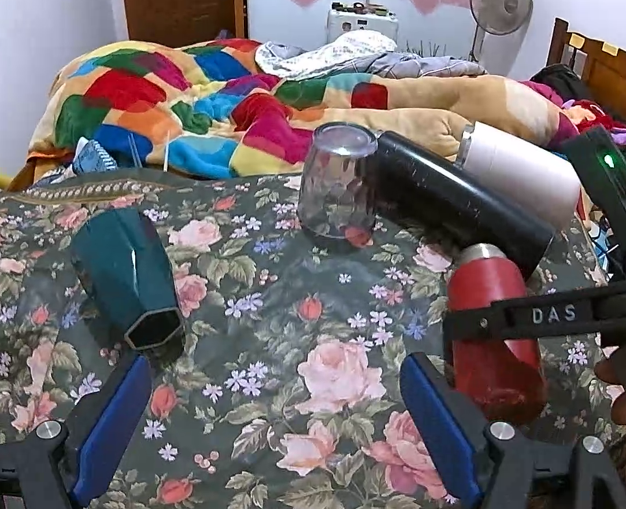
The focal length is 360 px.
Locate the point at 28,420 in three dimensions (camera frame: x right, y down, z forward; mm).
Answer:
(-252, 151, 217)

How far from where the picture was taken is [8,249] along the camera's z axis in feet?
1.20

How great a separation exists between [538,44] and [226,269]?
2053 millimetres

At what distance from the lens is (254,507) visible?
165 millimetres

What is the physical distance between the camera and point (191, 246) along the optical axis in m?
0.31

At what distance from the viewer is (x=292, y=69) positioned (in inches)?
34.92

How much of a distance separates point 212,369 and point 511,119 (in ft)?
2.39

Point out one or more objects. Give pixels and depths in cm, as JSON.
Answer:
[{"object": "table", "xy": [276, 353], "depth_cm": 23.8}, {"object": "quilted bed", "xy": [218, 110], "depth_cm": 73.3}, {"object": "teal faceted cup", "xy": [131, 283], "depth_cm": 20.2}]

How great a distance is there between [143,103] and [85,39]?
191.9 cm

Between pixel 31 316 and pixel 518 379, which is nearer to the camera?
pixel 518 379

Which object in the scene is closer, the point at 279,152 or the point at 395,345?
the point at 395,345

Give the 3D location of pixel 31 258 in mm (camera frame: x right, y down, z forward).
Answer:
(-349, 3, 342)

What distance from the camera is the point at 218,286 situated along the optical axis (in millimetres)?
278

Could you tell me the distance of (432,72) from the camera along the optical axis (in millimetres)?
738

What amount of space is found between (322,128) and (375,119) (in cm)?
44.3

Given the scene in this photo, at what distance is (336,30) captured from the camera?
158.2 centimetres

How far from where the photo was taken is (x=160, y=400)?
8.12 inches

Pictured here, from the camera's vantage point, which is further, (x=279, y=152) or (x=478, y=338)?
(x=279, y=152)
